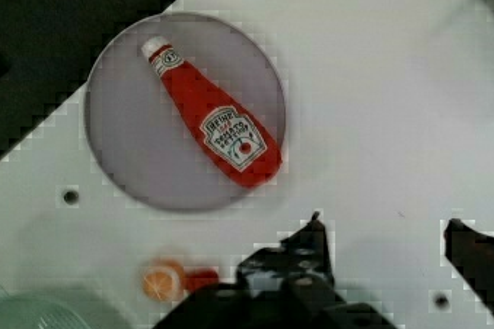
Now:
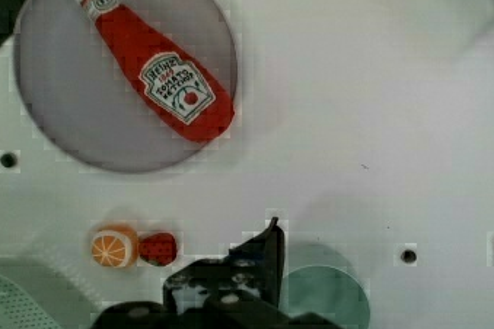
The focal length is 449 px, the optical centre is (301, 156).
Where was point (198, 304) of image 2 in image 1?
on the gripper
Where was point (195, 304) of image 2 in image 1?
on the gripper
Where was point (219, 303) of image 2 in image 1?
on the gripper
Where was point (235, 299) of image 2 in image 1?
on the gripper
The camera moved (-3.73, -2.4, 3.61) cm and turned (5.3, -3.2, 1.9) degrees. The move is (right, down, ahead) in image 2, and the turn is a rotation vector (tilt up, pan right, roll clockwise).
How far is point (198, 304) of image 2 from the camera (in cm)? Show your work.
Same point in image 1: it moves with the camera, so can't triangulate
Depth by eye ≈ 9.8 cm
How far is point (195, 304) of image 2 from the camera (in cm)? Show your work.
Same point in image 1: it moves with the camera, so can't triangulate
Depth by eye ≈ 9.9 cm
